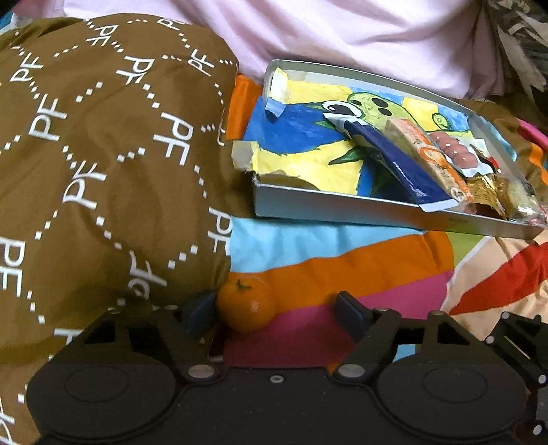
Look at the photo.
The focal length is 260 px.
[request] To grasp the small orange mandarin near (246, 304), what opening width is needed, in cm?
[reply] 3.6
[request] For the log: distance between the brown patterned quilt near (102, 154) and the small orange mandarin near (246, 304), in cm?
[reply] 12.6
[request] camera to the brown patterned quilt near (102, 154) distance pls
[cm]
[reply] 12.4
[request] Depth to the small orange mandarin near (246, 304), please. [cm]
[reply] 13.8
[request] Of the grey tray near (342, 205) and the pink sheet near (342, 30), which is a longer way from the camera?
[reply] pink sheet
